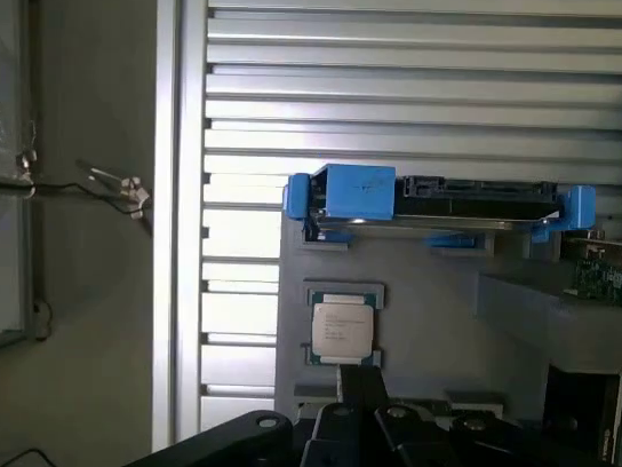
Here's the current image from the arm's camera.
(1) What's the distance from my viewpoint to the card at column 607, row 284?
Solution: 26.3 centimeters
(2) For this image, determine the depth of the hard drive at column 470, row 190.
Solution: 17.5 centimeters
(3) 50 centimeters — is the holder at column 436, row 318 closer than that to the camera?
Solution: yes
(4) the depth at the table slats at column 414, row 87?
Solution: 33.0 centimeters
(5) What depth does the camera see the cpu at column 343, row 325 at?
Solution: 31.2 centimeters
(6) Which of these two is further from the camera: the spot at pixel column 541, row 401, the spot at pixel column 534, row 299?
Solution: the spot at pixel column 541, row 401
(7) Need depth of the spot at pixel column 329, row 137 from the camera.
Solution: 33.4 centimeters
